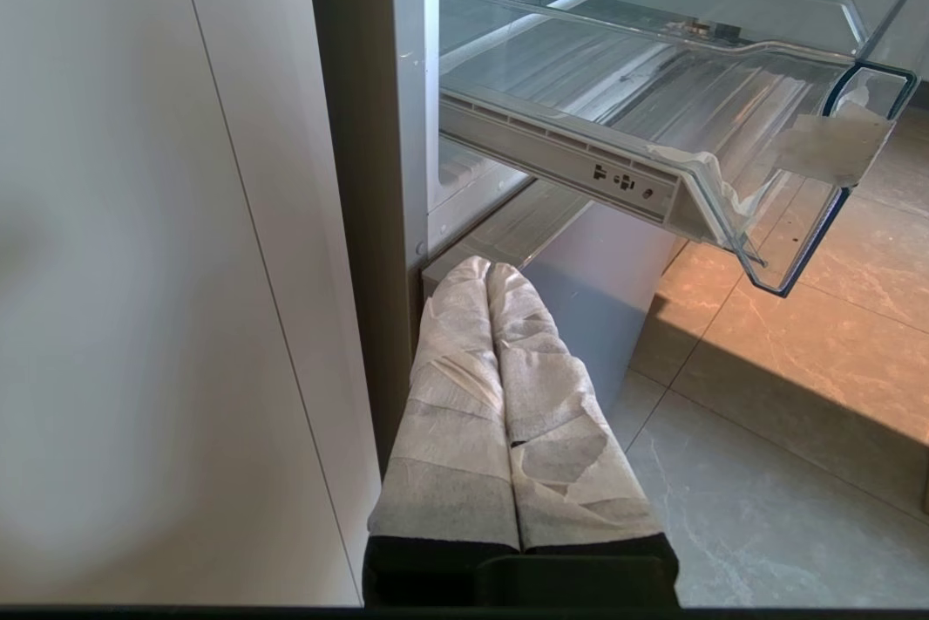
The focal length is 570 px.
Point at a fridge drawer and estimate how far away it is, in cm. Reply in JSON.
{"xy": [596, 80], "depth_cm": 55.2}
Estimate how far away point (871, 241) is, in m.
1.73
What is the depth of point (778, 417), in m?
1.30
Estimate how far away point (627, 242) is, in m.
0.71
